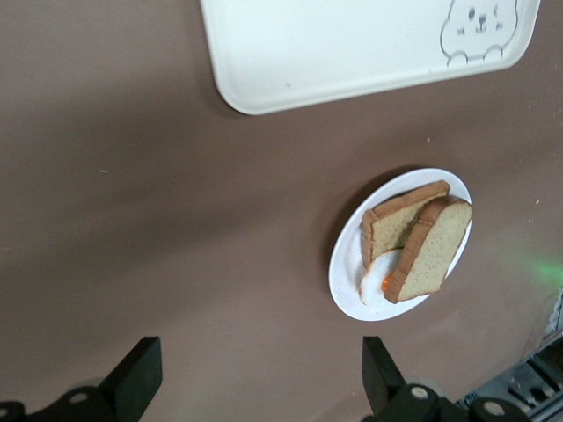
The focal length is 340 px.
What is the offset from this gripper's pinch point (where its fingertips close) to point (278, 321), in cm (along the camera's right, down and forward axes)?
(0.3, 7.5, 27.4)

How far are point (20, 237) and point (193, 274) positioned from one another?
15.5 cm

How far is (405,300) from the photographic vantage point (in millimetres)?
436

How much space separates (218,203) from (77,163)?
125 mm

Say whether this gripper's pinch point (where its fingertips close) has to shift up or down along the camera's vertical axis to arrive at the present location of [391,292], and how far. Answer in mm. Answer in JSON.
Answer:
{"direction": "down", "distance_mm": 35}

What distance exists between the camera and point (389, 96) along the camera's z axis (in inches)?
14.45

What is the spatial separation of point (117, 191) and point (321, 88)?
0.212 meters

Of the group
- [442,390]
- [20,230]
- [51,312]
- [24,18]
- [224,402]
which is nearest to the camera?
[24,18]

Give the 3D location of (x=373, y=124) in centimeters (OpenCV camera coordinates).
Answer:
(9.8, -9.9, 37.4)

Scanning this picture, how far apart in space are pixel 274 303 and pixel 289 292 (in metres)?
0.023

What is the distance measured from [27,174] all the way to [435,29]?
1.332 feet

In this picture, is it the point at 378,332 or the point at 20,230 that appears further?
the point at 378,332

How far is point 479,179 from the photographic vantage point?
18.95 inches

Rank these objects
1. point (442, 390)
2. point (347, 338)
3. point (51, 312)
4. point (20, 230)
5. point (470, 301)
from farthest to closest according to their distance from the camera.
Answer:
1. point (442, 390)
2. point (470, 301)
3. point (347, 338)
4. point (51, 312)
5. point (20, 230)

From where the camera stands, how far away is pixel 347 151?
14.77 inches

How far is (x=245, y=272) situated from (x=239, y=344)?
0.106m

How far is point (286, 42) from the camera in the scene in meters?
0.302

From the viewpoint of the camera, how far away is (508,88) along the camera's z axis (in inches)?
16.94

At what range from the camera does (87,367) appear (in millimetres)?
357

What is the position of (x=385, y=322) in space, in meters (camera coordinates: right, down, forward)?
(0.158, 0.167, 0.529)

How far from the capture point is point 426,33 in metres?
0.352

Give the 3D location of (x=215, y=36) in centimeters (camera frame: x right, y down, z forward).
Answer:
(-5.6, -14.6, 27.8)

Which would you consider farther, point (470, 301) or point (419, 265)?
point (470, 301)

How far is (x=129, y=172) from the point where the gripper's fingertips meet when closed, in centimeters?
20.7

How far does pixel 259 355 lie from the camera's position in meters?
0.450

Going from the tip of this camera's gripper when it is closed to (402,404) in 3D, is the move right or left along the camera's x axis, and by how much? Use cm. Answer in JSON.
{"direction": "right", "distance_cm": 4.5}
